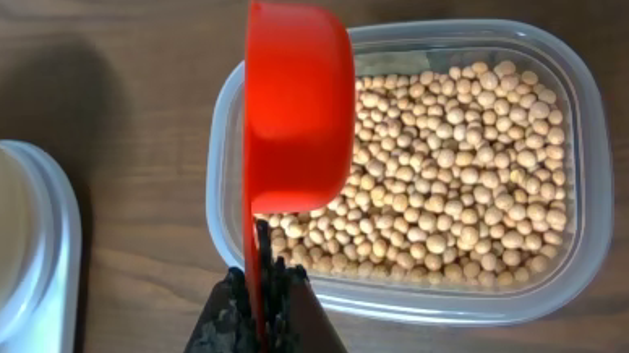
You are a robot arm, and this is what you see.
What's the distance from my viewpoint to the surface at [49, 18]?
39.3 cm
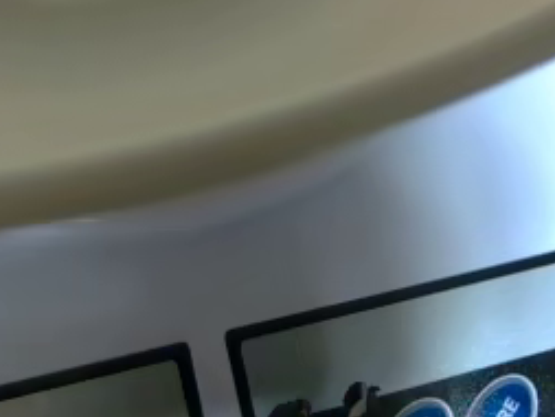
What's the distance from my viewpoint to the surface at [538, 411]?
11.2 cm
